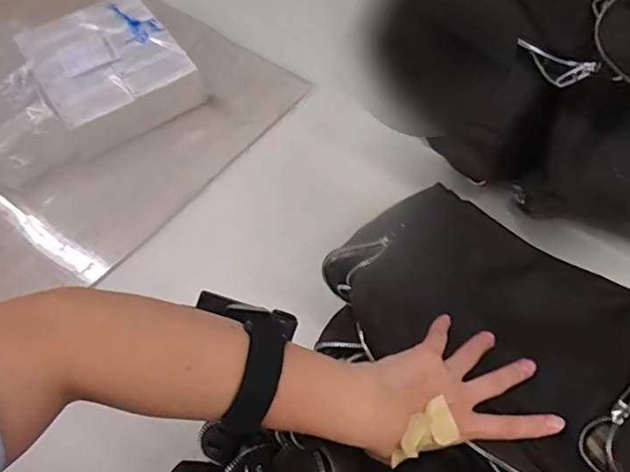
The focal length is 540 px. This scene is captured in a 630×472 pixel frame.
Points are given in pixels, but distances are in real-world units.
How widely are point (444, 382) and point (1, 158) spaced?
1.819 ft

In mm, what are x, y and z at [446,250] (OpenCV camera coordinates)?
(114, 13, 475)

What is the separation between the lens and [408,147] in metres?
0.68

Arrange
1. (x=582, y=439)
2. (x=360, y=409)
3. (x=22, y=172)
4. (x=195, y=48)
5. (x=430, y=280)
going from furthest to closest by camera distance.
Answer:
(x=195, y=48) > (x=22, y=172) > (x=430, y=280) > (x=582, y=439) > (x=360, y=409)

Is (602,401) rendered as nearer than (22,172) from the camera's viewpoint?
Yes

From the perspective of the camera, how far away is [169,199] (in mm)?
634

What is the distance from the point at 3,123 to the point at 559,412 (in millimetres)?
661

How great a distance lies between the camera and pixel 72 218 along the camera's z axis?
64.6 cm

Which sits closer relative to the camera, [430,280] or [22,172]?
[430,280]

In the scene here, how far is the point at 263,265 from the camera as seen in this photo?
671 millimetres

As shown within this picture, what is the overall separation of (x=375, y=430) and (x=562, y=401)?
0.548ft

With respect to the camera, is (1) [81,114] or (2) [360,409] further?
(1) [81,114]

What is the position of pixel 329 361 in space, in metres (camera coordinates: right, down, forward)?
(0.009, 0.080, 0.342)

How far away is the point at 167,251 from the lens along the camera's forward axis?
0.62 meters

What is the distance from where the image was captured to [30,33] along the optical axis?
716mm

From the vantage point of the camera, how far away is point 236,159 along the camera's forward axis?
2.216 ft

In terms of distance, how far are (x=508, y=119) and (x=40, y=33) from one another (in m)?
0.60

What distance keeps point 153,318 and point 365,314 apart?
0.20m

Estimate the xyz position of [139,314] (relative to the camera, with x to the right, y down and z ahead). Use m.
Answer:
(-0.100, 0.045, 0.305)

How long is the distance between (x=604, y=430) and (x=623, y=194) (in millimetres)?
199

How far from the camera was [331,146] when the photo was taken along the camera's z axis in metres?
0.69

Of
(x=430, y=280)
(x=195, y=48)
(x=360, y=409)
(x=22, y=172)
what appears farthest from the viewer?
(x=195, y=48)

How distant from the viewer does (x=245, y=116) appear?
0.70 m
